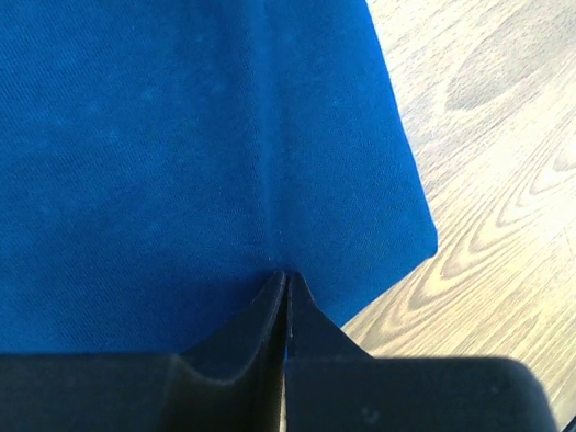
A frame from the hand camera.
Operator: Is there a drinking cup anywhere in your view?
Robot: No, there is no drinking cup in view.
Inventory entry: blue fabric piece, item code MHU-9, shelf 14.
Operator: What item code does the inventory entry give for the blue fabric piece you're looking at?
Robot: MHU-9
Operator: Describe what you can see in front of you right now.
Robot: A piece of blue fabric lies on a surface with a light wood grain, covering much of the view. The dark jaws of my gripper are at the bottom of the picture, with their tips over the fabric.
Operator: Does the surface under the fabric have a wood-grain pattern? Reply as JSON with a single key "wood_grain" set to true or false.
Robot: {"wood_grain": true}
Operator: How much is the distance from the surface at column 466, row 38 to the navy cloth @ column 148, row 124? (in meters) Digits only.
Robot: 0.129
